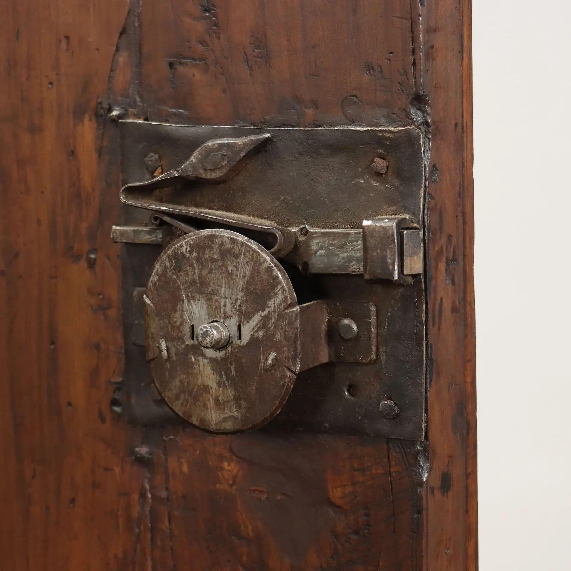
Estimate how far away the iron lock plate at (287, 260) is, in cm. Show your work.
Edge pixels: (243, 126), (243, 431)
True size ≈ 16.0 cm
Size in pixels = 431 - 126 = 305 px
Focal length ≈ 1910 px
Distance from the camera = focal length · true size / size in pixels = 1910 · 16.0 / 305 = 100.2 cm
